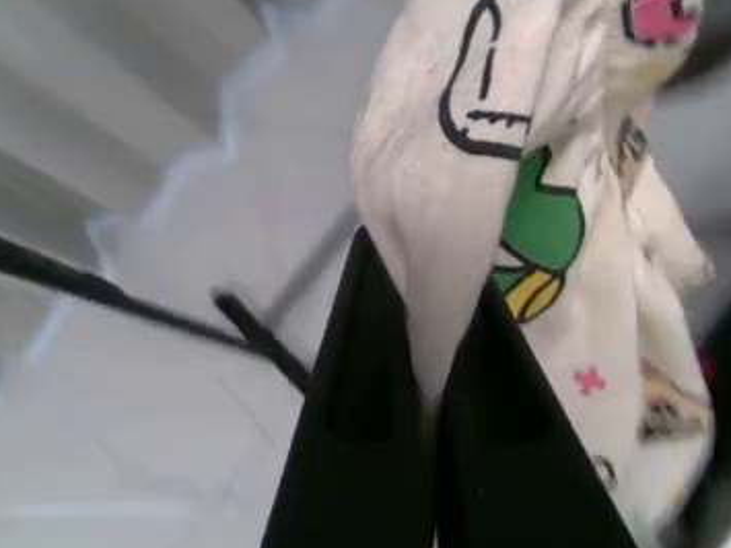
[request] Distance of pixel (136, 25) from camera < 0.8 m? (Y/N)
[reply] N
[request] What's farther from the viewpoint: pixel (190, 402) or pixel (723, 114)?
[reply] pixel (190, 402)
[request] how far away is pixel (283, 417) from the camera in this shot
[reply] 1.21 m
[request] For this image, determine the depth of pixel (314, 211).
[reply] 1.33 m
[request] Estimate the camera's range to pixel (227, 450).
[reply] 1.23 m
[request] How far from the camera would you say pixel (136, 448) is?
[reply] 1.30 m
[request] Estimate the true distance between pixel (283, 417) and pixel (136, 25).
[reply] 0.77 m
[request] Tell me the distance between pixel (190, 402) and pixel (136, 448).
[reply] 0.14 m
